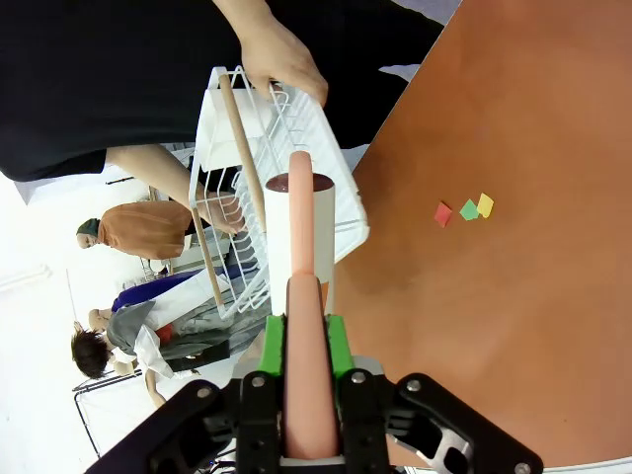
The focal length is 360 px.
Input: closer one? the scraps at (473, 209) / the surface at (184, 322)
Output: That's the scraps at (473, 209).
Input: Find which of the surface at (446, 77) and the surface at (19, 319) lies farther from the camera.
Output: The surface at (19, 319) is farther.
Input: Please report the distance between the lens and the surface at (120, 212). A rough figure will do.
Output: It's about 258 centimetres away.
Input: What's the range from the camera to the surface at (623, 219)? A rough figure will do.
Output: The surface at (623, 219) sits about 26 centimetres away.
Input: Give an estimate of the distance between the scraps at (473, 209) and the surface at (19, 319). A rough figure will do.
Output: Somewhere around 504 centimetres.
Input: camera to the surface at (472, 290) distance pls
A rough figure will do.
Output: 48 centimetres.
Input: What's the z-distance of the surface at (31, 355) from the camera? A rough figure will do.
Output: Roughly 323 centimetres.
